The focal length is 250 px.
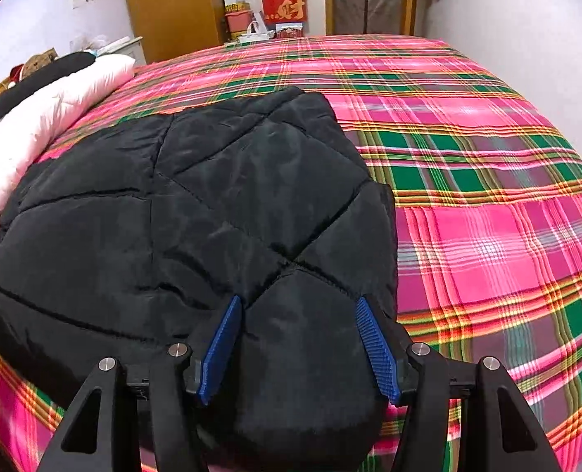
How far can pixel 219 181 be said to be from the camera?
14.3 cm

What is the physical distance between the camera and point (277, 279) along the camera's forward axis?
0.13 meters

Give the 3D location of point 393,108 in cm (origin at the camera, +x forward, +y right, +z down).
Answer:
(35.4, 16.7, -21.0)

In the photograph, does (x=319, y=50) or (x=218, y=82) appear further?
(x=319, y=50)

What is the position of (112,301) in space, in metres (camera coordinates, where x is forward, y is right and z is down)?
(0.112, -0.100, 0.036)

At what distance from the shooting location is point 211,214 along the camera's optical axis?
137 mm

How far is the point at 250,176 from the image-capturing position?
14.5cm

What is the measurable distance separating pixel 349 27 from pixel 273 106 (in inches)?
115.45

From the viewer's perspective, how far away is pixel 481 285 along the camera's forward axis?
170 mm

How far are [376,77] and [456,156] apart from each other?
0.31 m

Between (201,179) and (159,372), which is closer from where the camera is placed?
(159,372)

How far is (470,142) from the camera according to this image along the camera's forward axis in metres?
0.28

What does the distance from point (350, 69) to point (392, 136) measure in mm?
326

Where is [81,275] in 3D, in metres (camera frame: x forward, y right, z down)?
(0.118, -0.133, 0.025)

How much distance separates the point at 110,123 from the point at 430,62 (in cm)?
85.6

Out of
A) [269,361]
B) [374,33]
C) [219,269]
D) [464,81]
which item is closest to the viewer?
[269,361]

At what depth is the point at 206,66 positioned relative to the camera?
2.158 ft

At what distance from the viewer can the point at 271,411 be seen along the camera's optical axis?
9.4 centimetres

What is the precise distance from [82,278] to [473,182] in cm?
37.9

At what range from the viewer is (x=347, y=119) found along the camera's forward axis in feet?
1.11

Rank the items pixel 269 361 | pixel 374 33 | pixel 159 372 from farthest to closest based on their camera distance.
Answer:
pixel 374 33 → pixel 269 361 → pixel 159 372

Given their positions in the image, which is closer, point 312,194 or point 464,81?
point 312,194
